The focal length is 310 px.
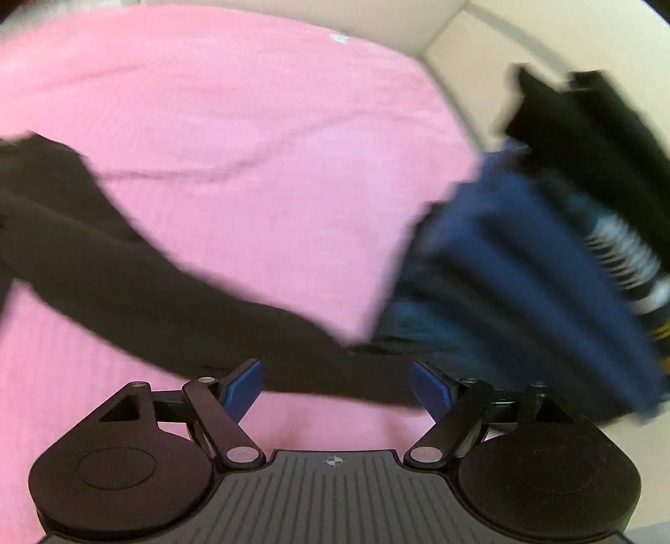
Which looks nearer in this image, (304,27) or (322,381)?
(322,381)

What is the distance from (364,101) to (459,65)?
1.497ft

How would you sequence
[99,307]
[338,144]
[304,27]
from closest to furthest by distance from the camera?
[99,307], [338,144], [304,27]

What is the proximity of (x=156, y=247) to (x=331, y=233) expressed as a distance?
9.19 inches

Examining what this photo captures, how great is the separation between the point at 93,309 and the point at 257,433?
0.727 ft

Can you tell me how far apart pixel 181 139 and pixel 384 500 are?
533 millimetres

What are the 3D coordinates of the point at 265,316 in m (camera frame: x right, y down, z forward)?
(-0.082, 0.032, 0.345)

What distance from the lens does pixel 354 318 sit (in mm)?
386

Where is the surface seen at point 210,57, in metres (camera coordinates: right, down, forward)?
(-0.314, -0.563, 0.566)

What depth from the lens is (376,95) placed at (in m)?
0.70

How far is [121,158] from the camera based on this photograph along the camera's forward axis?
1.195 feet

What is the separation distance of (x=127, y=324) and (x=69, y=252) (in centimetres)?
12.8

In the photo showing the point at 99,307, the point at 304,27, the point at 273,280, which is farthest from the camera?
the point at 304,27

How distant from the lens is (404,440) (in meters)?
0.33

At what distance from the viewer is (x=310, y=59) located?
2.302ft

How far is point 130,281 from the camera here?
0.29 metres

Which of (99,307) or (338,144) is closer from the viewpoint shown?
(99,307)

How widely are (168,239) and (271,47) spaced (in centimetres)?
70.1

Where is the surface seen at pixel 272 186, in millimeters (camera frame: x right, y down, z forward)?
(-96, -150, 437)

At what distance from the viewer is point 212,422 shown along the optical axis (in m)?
0.07

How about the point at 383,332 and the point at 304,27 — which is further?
the point at 304,27

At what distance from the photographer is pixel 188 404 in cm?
8.0

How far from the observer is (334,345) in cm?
35.9
